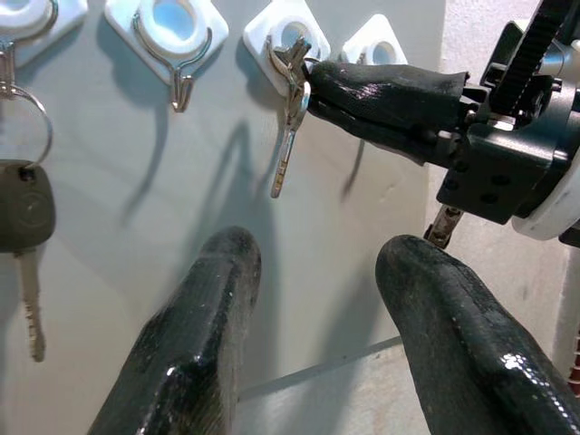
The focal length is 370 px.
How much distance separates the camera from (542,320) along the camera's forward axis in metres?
0.44

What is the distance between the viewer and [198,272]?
0.07 metres

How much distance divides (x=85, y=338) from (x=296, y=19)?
187mm

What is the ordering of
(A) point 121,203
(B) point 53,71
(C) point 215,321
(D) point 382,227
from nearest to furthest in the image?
(C) point 215,321, (B) point 53,71, (A) point 121,203, (D) point 382,227

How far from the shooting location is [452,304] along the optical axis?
66mm

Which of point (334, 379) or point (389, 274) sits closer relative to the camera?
point (389, 274)

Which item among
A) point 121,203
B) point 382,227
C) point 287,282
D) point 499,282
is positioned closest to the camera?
point 121,203

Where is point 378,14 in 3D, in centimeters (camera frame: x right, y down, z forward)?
(5.0, -12.3, 21.7)

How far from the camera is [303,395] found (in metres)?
0.25

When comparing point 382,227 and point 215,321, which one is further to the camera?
point 382,227

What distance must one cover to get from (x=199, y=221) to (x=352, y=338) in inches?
5.88

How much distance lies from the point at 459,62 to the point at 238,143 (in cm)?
19.5

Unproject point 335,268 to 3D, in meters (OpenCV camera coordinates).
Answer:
(0.026, 0.035, 0.239)

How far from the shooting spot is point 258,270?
0.10m

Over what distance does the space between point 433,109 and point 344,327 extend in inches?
6.63

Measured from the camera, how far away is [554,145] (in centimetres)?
12.3

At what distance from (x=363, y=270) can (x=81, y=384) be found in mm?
177

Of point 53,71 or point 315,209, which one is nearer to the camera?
point 53,71

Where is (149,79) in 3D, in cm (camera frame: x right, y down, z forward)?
(-6.6, -6.1, 15.9)

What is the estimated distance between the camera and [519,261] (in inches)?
15.07

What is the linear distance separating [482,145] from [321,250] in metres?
0.12

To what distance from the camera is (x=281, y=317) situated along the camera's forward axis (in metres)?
0.22

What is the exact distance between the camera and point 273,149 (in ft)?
0.65
